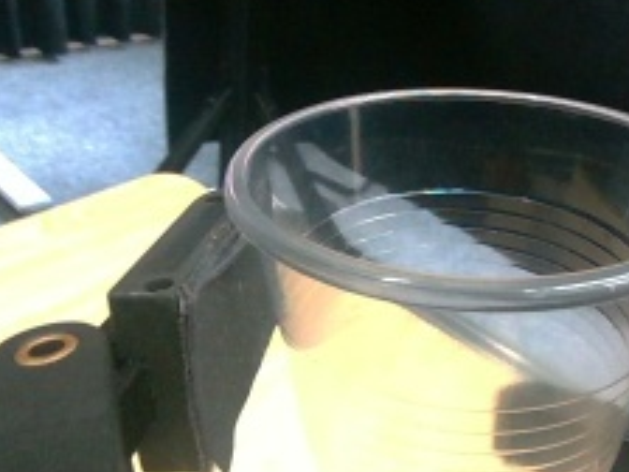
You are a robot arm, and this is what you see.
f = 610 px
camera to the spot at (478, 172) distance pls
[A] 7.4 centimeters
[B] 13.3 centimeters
[B] 13.3 centimeters
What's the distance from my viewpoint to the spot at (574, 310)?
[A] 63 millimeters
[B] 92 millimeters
[A] 63 millimeters
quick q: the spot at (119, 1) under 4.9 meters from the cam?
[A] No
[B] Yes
[B] Yes
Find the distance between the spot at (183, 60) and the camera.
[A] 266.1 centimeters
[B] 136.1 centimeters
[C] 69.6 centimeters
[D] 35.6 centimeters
[B] 136.1 centimeters
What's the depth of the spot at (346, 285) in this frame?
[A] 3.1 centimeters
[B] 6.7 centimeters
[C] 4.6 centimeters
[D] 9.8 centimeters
[B] 6.7 centimeters
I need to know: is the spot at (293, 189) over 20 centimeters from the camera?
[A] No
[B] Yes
[A] No
